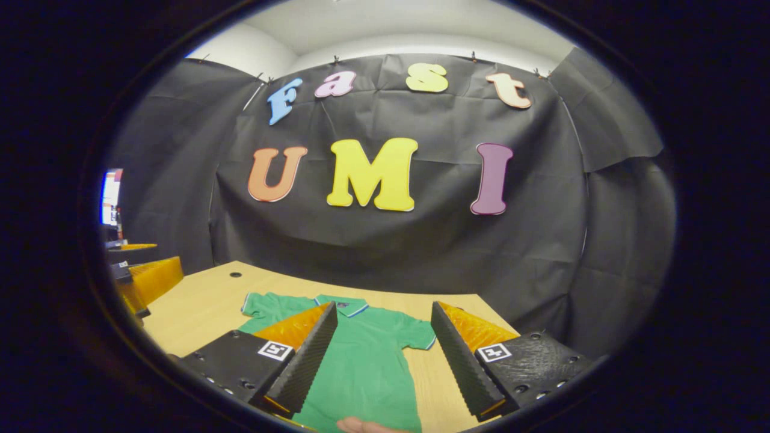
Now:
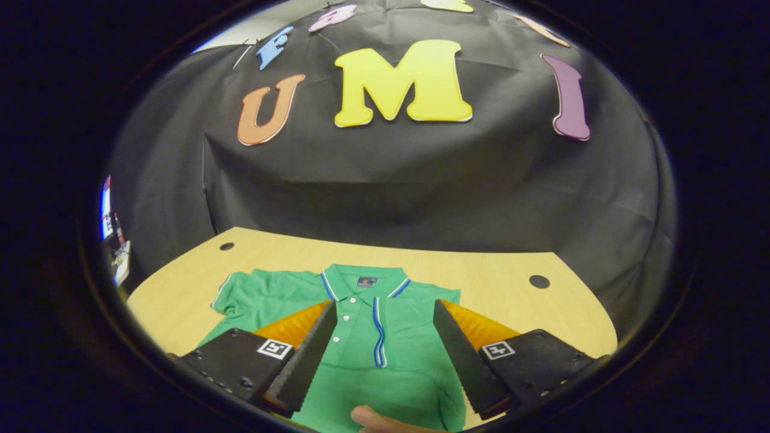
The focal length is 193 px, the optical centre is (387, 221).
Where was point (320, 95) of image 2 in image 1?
[318, 171]
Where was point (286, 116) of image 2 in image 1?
[290, 185]
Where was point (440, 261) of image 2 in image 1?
[388, 297]
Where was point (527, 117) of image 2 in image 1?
[452, 204]
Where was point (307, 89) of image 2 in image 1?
[308, 164]
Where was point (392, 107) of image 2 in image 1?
[365, 197]
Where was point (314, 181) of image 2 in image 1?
[308, 239]
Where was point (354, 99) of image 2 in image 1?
[341, 185]
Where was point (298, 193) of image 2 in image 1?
[294, 245]
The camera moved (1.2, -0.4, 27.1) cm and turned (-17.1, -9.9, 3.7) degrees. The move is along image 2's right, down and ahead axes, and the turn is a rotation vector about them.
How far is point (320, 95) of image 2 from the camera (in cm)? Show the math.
Same point in image 1: (318, 171)
Lens distortion: too large to triangulate
Depth by eye ≈ 40.8 cm
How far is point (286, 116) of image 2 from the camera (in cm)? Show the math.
Same point in image 1: (290, 185)
Lens distortion: too large to triangulate
Depth by eye ≈ 44.9 cm
